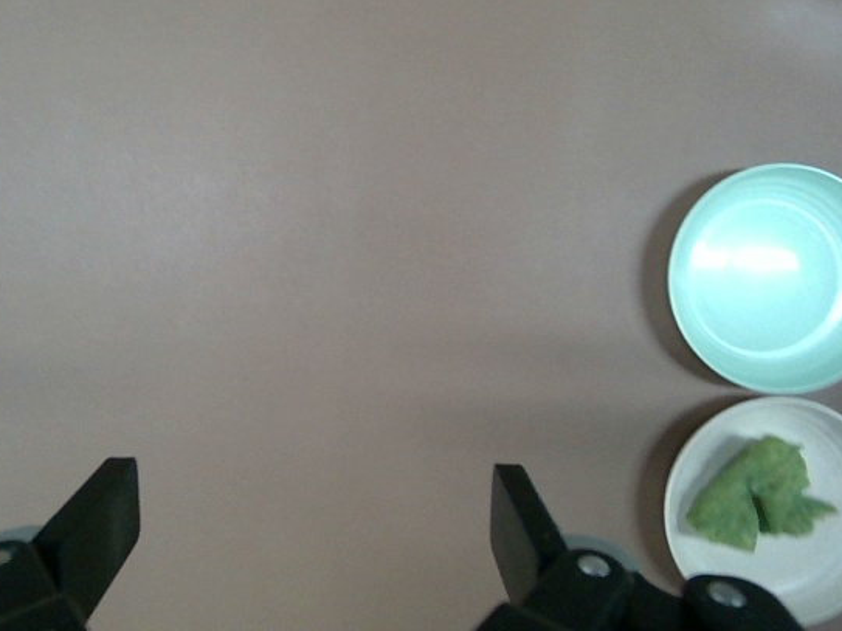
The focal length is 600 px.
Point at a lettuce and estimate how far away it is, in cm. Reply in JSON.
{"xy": [760, 493], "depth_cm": 52.0}
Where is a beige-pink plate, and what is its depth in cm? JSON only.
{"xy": [783, 575], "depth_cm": 53.5}
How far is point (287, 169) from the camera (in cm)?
53.8
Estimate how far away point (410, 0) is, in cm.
53.6
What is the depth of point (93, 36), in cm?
53.8
